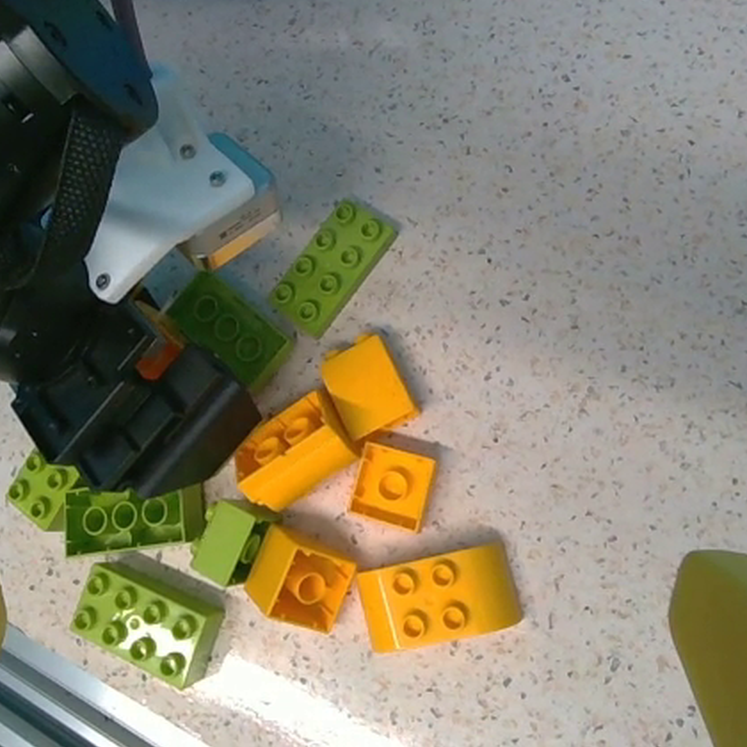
Q: In the picture, would the orange lego located at (454, 596) be moved right or left to get to the green brick located at (162, 628)?
A: left
Q: Do you think the orange lego located at (454, 596) is narrow enough for the gripper fingers if they open to 2 cm?
A: no
